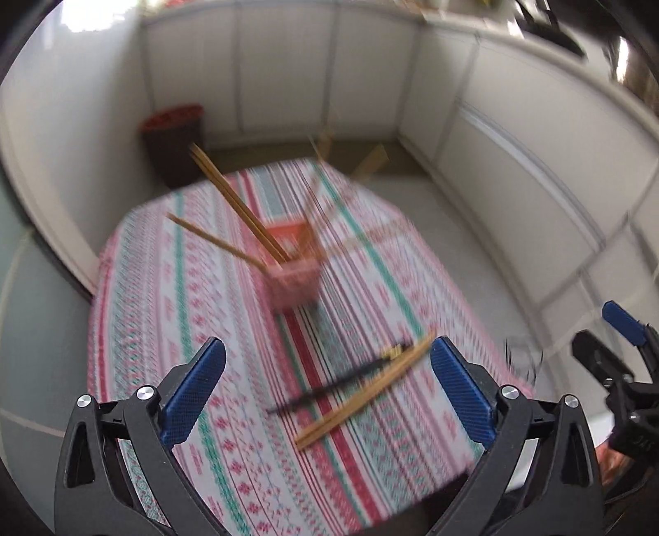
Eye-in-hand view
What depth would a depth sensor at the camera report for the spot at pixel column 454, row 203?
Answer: The distance from the camera to the spot at pixel column 454, row 203 is 94.7cm.
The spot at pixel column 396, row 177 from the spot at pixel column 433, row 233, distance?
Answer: The 3D distance between the spot at pixel column 396, row 177 and the spot at pixel column 433, row 233 comes to 34.4cm.
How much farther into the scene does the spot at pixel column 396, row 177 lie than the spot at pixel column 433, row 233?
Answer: With the spot at pixel column 433, row 233 set to zero depth, the spot at pixel column 396, row 177 sits at 18.7cm.
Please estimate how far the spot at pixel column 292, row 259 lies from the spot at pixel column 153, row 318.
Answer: Between the spot at pixel column 292, row 259 and the spot at pixel column 153, row 318, the distance is 23.0cm.
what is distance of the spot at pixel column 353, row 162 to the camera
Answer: The spot at pixel column 353, row 162 appears at a camera distance of 106.7cm.
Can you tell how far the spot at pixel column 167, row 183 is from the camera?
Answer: The z-distance from the camera to the spot at pixel column 167, row 183 is 85.0cm.
